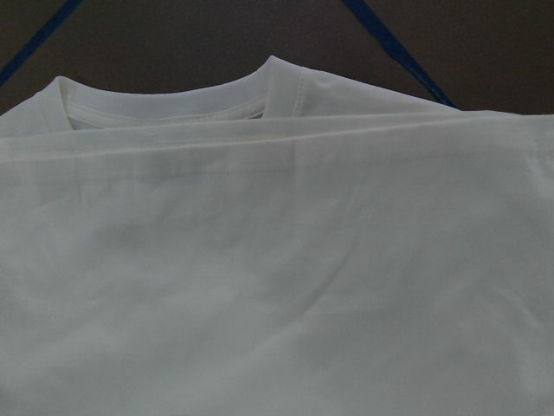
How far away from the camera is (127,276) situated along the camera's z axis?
11.46 inches

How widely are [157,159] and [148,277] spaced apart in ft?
0.277

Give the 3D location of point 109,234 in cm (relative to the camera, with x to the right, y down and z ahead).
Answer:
(-12.4, 2.0, 29.4)

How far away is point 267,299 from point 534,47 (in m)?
0.223

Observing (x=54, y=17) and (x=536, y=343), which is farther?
(x=54, y=17)

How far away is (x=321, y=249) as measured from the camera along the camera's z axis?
25.9 cm

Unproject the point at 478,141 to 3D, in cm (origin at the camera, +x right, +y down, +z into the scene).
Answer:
(11.8, -3.8, 23.6)

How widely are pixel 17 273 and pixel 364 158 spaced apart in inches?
10.93

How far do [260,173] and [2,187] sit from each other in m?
0.211

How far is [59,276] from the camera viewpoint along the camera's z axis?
0.303 meters

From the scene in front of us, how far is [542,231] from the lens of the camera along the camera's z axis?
0.753 ft

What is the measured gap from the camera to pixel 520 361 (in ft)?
0.762

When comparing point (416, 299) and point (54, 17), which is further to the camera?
point (54, 17)

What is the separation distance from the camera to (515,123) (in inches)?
9.04

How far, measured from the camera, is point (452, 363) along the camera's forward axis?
0.241m

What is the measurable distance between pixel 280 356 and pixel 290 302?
0.036 metres

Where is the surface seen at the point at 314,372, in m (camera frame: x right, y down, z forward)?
(0.024, 0.107, 0.260)

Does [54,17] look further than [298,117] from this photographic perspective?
Yes

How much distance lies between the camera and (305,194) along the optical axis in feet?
0.859

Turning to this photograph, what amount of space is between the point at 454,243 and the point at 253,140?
0.143 m

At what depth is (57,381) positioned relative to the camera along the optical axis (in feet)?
0.990
